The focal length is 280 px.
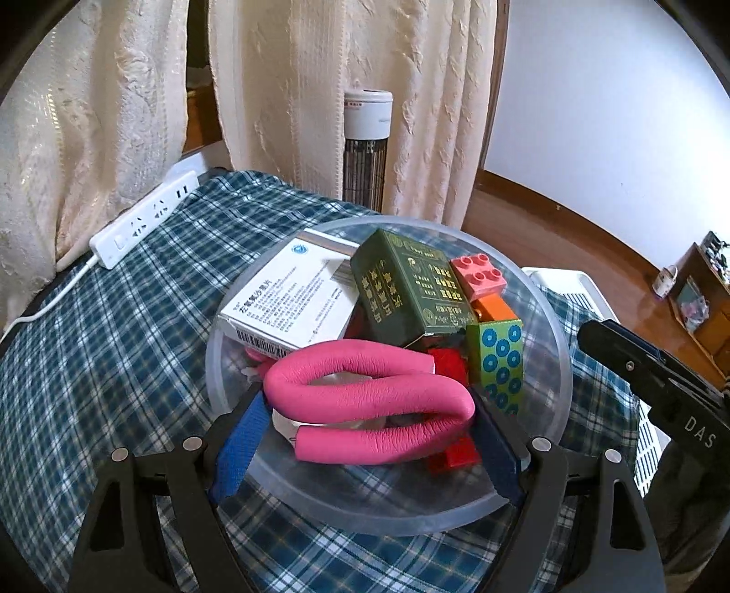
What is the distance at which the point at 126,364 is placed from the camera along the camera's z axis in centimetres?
16.1

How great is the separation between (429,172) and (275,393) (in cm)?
115.0

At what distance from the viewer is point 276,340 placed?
0.420 ft

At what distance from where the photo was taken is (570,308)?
215 millimetres

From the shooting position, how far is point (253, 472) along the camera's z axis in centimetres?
10.2

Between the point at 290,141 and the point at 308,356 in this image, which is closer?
the point at 308,356

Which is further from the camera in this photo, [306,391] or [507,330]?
[507,330]

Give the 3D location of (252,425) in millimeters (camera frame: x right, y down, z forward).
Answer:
(-42, 43, 91)

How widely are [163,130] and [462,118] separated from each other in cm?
116.4

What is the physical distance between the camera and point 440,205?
1162 millimetres

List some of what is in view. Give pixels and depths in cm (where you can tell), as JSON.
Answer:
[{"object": "clear plastic bowl", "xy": [555, 347]}, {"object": "worktop", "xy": [114, 365]}, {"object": "white power strip", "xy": [146, 219], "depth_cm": 27.1}]

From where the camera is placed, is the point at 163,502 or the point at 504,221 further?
the point at 504,221

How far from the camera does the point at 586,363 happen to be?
6.79 inches

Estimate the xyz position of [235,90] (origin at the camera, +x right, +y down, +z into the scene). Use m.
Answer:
(-0.219, -0.368, 0.325)

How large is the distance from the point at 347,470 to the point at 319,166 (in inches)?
18.63

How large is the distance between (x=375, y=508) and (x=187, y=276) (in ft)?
0.804

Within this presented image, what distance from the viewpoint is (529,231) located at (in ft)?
5.687

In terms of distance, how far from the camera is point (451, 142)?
0.945m
